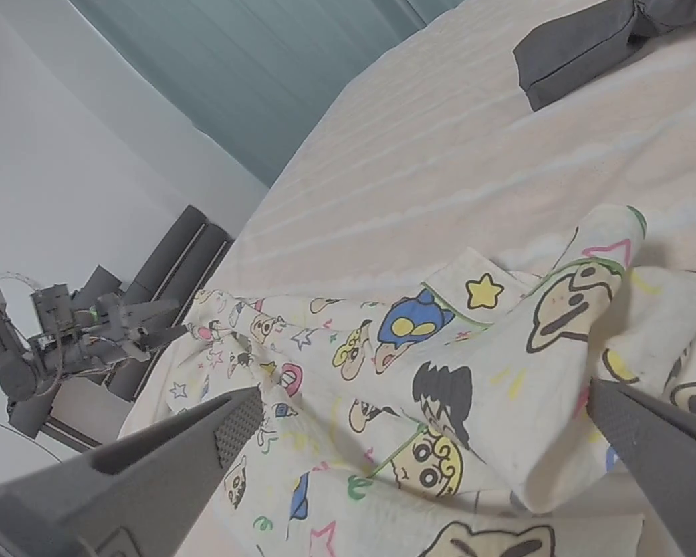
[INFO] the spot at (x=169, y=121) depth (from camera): 212.0 cm
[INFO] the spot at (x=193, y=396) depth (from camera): 44.8 cm
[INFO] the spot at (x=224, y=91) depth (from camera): 193.3 cm
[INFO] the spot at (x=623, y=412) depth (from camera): 7.0 cm
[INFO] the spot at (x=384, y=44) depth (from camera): 133.4 cm
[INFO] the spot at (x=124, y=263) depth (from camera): 195.6 cm
